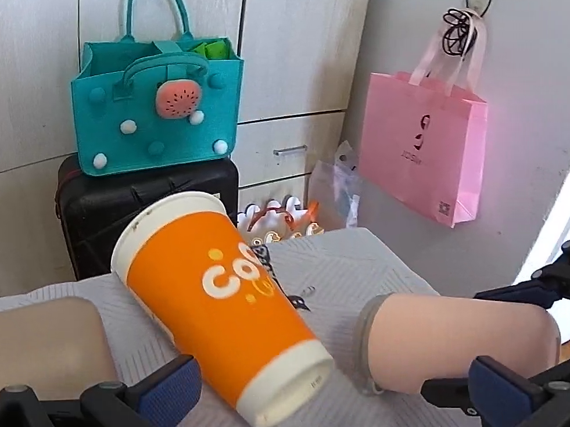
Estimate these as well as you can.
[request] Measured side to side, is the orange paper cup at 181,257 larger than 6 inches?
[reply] Nope.
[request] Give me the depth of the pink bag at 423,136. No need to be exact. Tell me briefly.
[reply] I'd say 34 inches.
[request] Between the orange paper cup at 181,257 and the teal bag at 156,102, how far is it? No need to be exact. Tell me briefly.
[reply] It comes to 19 inches.
